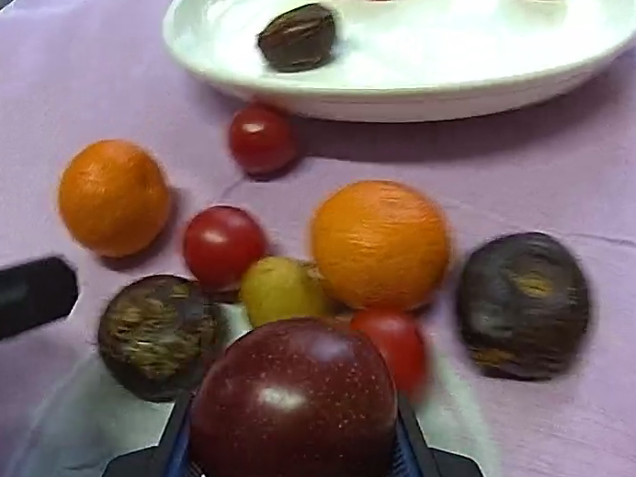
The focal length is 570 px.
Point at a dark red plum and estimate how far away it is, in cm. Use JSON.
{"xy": [293, 419], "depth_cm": 9.8}
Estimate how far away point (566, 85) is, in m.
0.20
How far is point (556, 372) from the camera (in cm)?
14.9
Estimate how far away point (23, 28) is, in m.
0.43
